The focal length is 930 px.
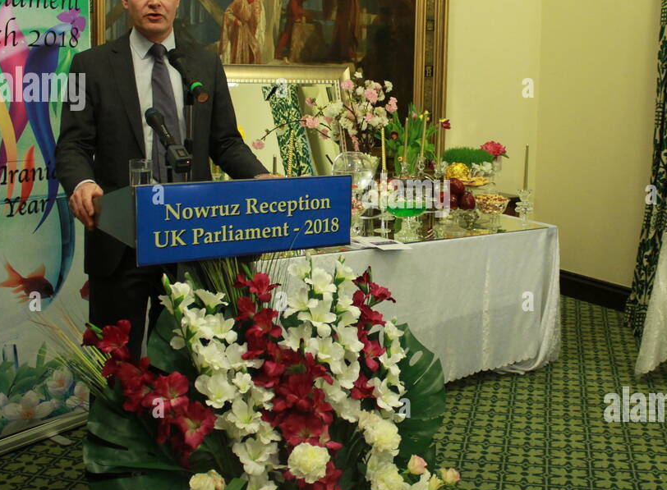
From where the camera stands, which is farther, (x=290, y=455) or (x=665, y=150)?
(x=665, y=150)

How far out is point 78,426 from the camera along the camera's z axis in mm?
4151

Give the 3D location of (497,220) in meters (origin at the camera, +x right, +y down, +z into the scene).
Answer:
(0.86, -0.13, 4.83)

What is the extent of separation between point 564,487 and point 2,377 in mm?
2274

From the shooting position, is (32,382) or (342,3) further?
(342,3)

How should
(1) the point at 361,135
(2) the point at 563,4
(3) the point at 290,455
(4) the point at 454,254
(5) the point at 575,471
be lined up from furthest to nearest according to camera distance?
(2) the point at 563,4 → (1) the point at 361,135 → (4) the point at 454,254 → (5) the point at 575,471 → (3) the point at 290,455

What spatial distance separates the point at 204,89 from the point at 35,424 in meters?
1.79

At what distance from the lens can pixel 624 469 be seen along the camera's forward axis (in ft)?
12.0

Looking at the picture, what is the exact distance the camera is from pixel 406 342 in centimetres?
206

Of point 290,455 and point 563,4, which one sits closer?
point 290,455

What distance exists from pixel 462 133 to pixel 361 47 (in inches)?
40.6

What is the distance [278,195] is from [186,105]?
416 mm

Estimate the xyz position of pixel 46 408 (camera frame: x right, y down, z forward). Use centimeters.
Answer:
(-120, 68, 400)

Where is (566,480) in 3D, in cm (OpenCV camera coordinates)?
(90, 92, 356)

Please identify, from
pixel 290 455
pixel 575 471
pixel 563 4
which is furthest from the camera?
pixel 563 4

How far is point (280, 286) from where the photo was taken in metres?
1.99

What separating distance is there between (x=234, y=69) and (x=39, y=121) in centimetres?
159

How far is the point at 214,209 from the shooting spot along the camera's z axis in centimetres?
182

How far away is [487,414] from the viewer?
14.1ft

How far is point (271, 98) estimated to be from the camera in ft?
17.5

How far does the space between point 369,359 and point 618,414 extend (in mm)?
2813

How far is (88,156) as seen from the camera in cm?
295

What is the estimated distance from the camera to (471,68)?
21.0ft
